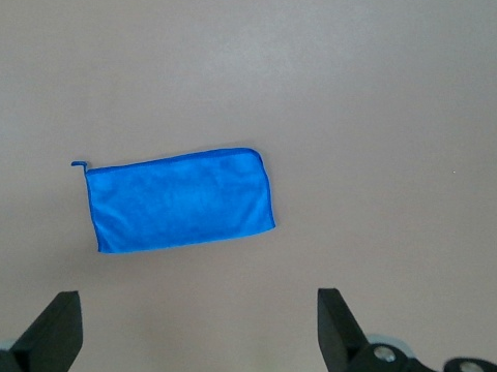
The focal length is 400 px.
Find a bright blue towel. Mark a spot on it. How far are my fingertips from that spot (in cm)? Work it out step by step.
Where the fingertips would meet: at (199, 297), depth ≈ 16.4 cm
Bright blue towel: at (179, 199), depth ≈ 66.4 cm
Forward = object depth − fingertip depth = 66.4 − 16.4 = 50.0 cm
Right of the fingertips ≈ -6.6 cm
Down from the fingertips ≈ 2.1 cm
Total distance = √(forward² + right² + down²) = √(50.0² + (-6.6)² + 2.1²) = 50.5 cm
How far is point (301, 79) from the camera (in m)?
0.64
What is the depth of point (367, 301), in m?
0.69
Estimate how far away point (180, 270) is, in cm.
68.1
